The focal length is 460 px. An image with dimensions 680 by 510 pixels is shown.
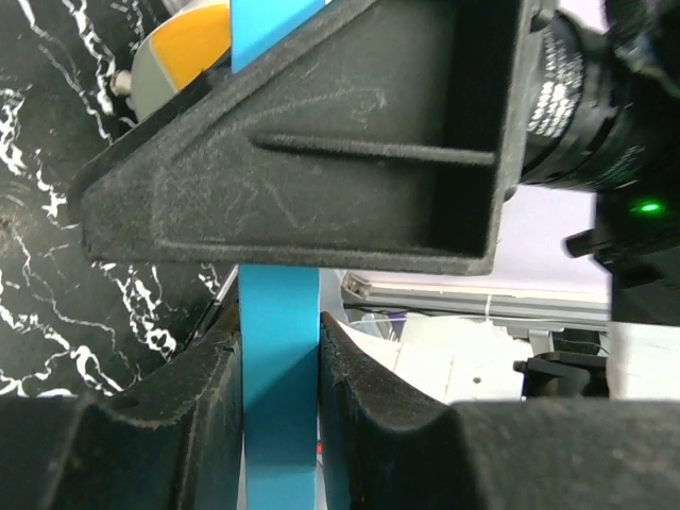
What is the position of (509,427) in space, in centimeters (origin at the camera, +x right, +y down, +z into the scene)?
(1.2, 1.2, 3.4)

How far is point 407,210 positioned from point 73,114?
1.298ft

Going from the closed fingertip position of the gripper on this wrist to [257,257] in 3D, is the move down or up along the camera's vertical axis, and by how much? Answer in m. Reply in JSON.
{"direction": "up", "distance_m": 0.019}

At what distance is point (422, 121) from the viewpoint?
0.341 feet

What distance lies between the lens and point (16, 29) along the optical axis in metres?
0.341

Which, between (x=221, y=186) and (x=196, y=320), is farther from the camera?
(x=196, y=320)

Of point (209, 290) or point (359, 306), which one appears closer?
point (209, 290)

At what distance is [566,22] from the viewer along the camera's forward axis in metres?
0.148

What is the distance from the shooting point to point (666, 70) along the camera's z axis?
0.488 feet

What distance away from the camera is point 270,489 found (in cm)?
12.6

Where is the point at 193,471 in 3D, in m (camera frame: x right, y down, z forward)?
(-0.019, 0.029, 0.058)

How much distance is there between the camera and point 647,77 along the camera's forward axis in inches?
6.33

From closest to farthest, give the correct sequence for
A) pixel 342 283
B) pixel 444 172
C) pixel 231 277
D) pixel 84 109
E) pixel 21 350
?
pixel 444 172 → pixel 21 350 → pixel 84 109 → pixel 231 277 → pixel 342 283

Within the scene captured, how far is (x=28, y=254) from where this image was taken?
351 mm

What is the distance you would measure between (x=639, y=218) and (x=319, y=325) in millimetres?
139

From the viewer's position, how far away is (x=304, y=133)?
3.58 inches

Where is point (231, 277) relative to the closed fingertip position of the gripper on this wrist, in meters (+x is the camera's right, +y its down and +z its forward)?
(-0.121, 0.010, 0.429)

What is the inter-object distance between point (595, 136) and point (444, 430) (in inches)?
6.00

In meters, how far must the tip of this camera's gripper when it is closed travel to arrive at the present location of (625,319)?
0.157

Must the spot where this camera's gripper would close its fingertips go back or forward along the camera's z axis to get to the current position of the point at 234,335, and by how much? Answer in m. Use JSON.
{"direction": "back", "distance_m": 0.037}

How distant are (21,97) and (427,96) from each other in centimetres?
38.1

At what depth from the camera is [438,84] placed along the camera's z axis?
0.341 feet

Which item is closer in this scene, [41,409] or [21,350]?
[41,409]

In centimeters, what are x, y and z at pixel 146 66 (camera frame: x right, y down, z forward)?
(-15.9, -15.5, 36.1)

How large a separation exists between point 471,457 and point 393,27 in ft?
0.288

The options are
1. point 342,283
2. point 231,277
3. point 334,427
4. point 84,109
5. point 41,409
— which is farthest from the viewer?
point 342,283
